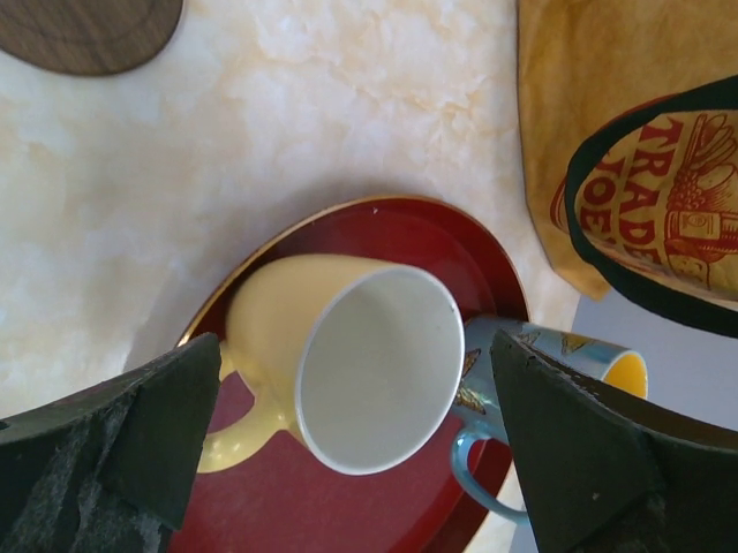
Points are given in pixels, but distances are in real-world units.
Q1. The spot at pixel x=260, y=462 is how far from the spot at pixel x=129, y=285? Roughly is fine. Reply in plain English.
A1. The distance separating the spot at pixel x=129, y=285 and the spot at pixel x=260, y=462 is roughly 12 centimetres.

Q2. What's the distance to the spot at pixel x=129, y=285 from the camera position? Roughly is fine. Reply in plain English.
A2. The scene depth at the spot at pixel x=129, y=285 is 21 centimetres.

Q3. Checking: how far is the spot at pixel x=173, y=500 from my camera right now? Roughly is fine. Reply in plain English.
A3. The image puts the spot at pixel x=173, y=500 at a depth of 11 centimetres.

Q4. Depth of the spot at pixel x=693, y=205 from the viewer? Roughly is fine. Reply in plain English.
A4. The range from the camera to the spot at pixel x=693, y=205 is 27 centimetres.

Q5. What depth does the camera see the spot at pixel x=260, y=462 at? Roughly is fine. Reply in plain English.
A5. Along the camera's viewing axis, the spot at pixel x=260, y=462 is 26 centimetres out.

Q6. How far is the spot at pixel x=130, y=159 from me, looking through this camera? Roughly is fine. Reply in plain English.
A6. By my estimate, the spot at pixel x=130, y=159 is 20 centimetres from the camera.

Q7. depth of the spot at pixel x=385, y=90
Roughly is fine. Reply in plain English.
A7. The spot at pixel x=385, y=90 lies at roughly 28 centimetres from the camera.

